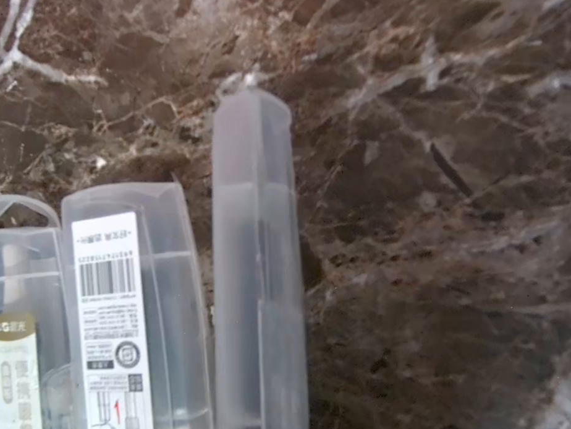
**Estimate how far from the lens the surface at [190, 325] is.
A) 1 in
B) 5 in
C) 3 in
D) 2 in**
B)

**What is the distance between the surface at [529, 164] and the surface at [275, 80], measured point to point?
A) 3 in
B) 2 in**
A)

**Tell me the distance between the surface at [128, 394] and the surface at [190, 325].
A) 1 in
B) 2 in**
A)

